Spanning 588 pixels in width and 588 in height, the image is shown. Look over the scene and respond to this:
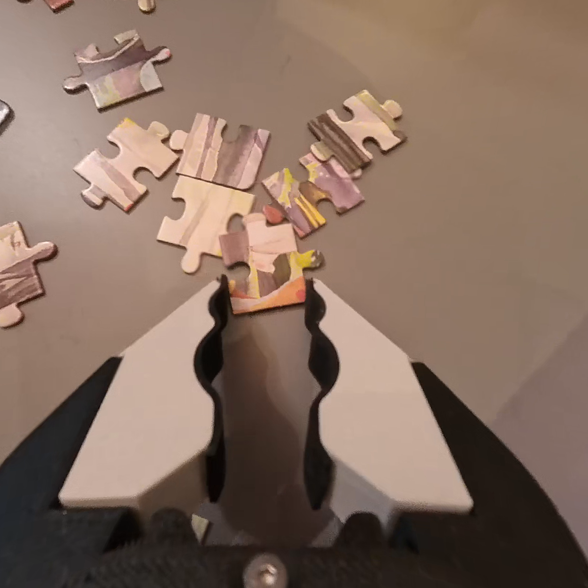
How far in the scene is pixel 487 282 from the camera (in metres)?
0.168

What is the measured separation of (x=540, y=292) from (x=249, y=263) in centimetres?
12.4

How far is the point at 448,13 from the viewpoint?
0.204 meters

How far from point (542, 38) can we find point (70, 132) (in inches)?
9.09

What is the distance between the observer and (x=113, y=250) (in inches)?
6.08

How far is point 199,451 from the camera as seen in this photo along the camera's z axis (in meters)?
0.068

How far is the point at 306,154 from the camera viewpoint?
17.6 cm

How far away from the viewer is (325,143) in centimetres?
17.5

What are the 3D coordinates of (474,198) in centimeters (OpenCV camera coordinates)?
(7.9, -4.1, 17.8)

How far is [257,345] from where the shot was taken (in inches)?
5.91

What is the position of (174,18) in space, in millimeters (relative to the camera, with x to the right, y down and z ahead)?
(-59, -132, 188)

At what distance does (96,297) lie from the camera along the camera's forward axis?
0.148 m

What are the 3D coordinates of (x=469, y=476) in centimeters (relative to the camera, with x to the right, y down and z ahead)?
(3.1, 3.2, 6.7)

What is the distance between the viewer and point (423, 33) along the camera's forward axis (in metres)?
0.200
